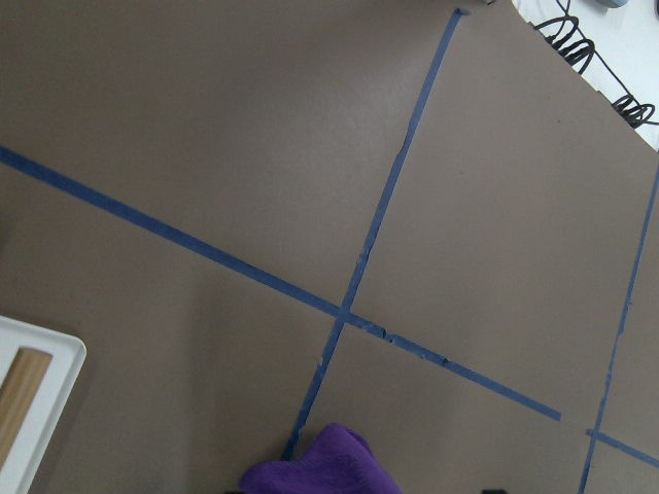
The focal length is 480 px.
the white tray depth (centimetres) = 31.7
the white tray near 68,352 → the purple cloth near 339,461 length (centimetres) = 21.5
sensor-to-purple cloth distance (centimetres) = 37.7
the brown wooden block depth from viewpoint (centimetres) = 22.0
